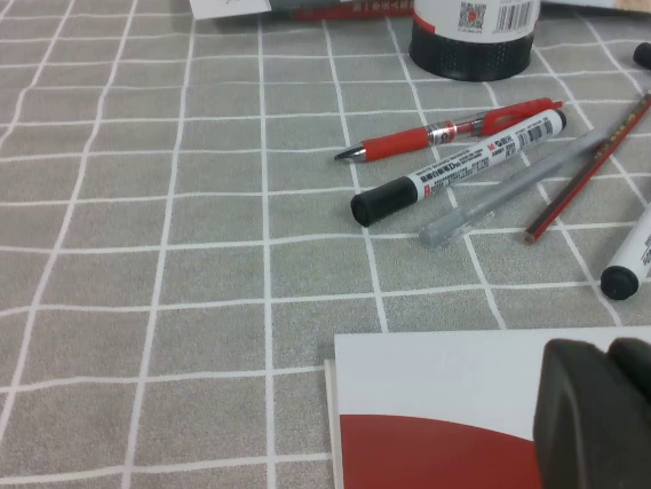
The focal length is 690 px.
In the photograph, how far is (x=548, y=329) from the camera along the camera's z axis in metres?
0.286

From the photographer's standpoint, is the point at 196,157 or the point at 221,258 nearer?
the point at 221,258

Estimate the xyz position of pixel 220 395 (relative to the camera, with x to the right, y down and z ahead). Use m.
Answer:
(-0.040, 0.057, 0.263)

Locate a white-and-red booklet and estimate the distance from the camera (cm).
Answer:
(430,419), 25.2 cm

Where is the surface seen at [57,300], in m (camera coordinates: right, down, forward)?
(-0.115, 0.024, 0.301)

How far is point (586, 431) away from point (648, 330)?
221mm

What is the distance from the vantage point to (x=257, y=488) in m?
0.234

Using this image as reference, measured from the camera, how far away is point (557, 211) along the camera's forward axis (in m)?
0.340

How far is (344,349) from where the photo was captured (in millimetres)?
276

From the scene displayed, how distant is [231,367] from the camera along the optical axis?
273 mm

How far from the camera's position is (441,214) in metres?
0.346

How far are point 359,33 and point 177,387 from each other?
0.329 meters

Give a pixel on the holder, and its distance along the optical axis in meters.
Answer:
(476, 18), 0.426 meters

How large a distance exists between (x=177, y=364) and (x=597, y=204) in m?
0.221

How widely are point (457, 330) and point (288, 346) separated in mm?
70

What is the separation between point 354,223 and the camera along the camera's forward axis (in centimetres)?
34.0

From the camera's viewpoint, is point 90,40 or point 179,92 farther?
point 90,40

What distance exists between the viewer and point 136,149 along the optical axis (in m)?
0.389

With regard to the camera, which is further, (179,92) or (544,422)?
(179,92)
